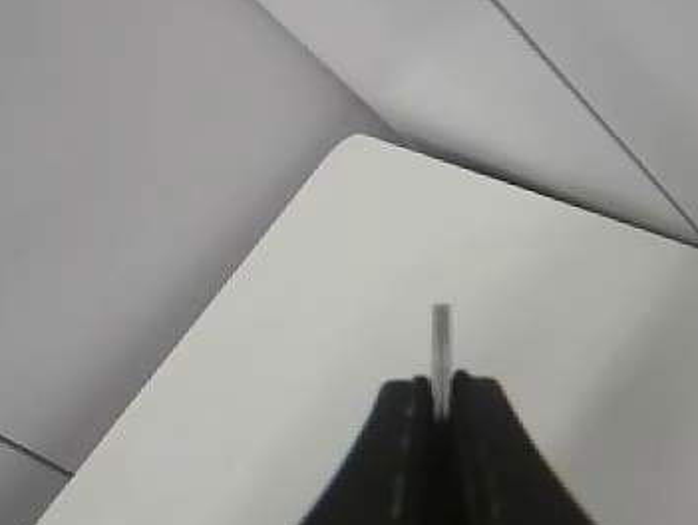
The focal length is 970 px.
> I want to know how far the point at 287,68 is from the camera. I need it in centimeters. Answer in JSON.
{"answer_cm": 75.4}
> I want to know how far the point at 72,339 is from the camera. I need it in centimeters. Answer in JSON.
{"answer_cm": 77.2}
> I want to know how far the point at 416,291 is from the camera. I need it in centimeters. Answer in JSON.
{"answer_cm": 55.0}
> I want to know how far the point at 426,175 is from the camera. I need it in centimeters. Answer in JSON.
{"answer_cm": 62.8}
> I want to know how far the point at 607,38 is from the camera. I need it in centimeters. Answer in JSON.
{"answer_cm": 29.3}
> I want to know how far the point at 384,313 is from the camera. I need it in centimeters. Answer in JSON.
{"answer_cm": 56.3}
